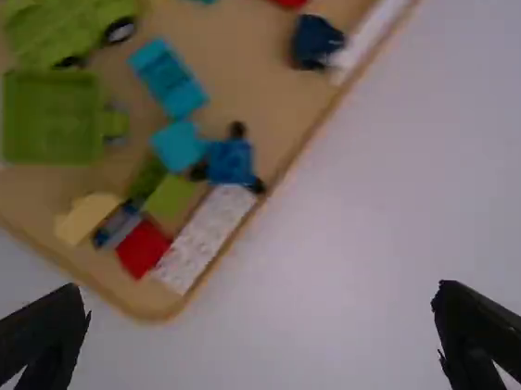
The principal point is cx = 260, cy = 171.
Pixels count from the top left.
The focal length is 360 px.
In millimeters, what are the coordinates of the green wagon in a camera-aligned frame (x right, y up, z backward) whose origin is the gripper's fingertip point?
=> -144, 68, -153
